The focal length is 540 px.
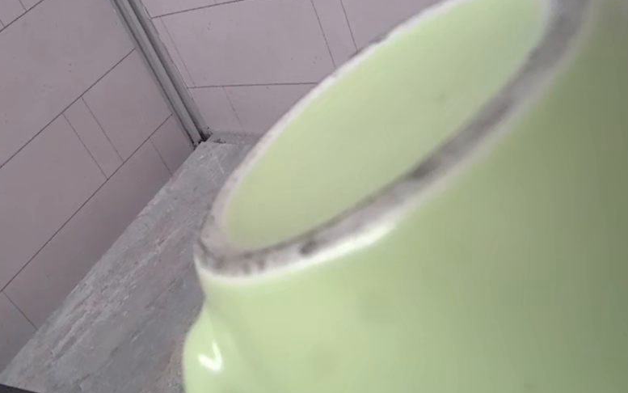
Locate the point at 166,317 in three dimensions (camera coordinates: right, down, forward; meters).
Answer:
(-0.174, 0.129, 0.617)

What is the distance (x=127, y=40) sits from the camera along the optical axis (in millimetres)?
808

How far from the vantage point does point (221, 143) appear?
85.2cm

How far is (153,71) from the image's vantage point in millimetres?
841

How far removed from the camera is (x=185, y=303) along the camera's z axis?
0.624 metres

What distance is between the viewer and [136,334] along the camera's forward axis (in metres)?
0.614

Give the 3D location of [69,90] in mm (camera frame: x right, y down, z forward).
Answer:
(-362, -145, 743)

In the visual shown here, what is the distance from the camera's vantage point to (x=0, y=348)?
27.66 inches

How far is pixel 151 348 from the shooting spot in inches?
23.36

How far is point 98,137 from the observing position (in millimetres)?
787

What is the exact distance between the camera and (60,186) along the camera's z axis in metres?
0.748
